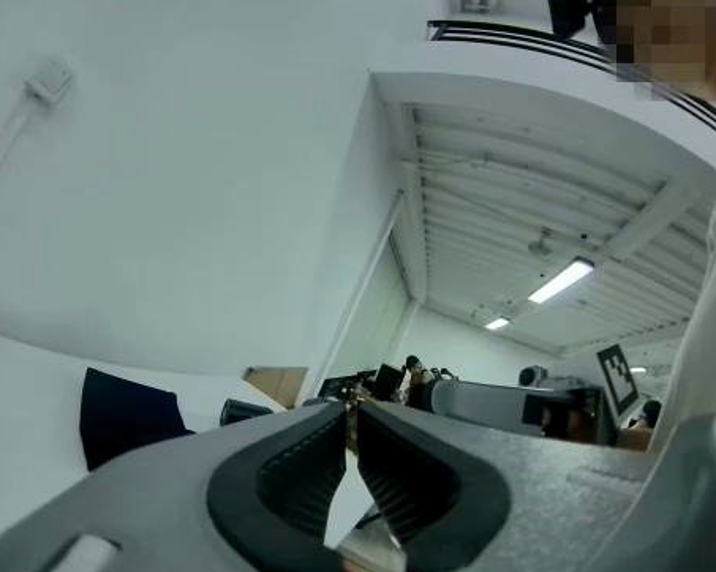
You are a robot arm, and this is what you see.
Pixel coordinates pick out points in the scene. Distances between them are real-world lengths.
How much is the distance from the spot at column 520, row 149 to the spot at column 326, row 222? 151 cm
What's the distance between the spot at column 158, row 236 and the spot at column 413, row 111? 183 cm
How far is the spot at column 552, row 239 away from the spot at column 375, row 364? 342 cm
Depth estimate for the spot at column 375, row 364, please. 431 cm
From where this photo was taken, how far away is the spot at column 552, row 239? 205 cm
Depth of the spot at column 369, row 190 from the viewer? 163 cm
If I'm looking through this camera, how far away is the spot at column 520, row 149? 140 cm
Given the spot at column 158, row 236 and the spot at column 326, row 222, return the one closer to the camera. The spot at column 158, row 236
